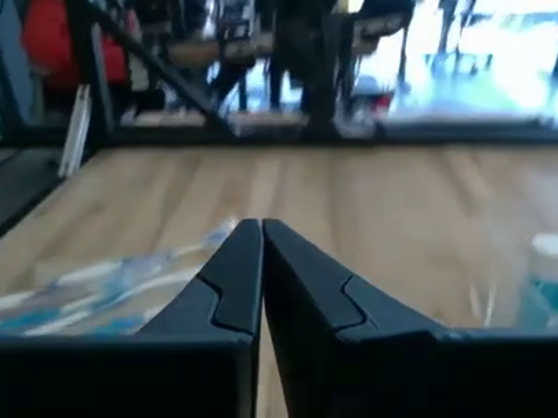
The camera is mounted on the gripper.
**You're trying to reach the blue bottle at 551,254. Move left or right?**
Right, judging by the image.

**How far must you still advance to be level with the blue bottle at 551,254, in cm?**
Still 13.3 cm.

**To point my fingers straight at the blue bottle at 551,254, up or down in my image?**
The answer is down.

